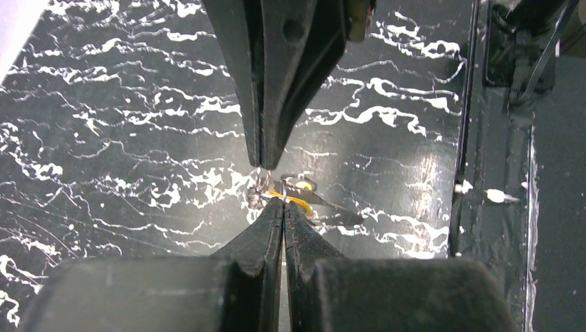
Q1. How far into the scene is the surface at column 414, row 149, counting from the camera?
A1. roughly 13.4 inches

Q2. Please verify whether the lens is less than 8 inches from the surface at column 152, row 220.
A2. no

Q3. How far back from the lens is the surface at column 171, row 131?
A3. roughly 16.0 inches

